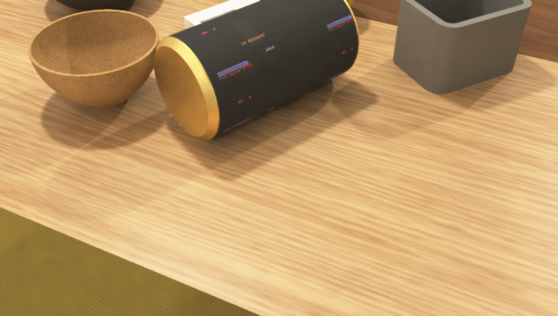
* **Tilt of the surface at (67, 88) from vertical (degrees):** 17
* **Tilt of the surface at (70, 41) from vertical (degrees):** 23
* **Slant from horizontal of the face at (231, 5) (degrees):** 0
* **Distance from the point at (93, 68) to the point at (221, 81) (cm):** 13.2
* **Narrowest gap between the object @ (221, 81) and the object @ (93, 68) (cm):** 0.4
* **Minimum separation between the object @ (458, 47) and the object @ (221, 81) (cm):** 4.0
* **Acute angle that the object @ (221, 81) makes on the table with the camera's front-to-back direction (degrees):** 50
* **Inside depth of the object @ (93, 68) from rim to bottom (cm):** 4.0
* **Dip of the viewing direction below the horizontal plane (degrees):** 41
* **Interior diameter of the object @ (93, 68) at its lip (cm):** 7.8
